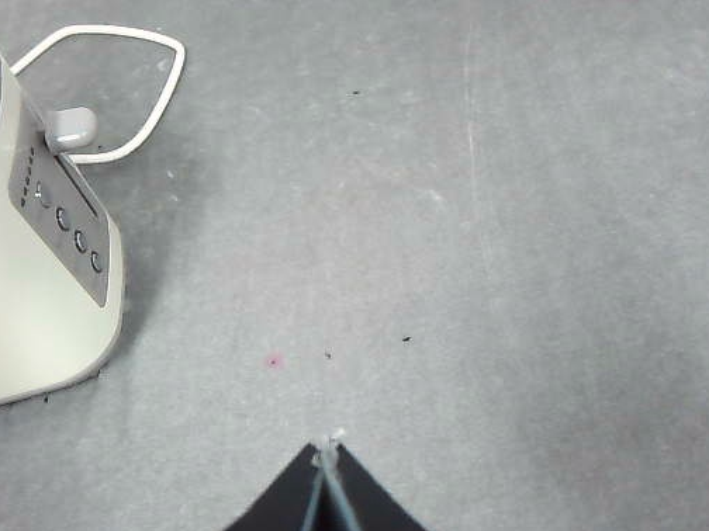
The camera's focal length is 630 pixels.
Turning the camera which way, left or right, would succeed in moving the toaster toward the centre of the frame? Left.
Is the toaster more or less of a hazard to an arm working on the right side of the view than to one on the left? Less.
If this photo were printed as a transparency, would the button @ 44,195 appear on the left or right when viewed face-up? Left.
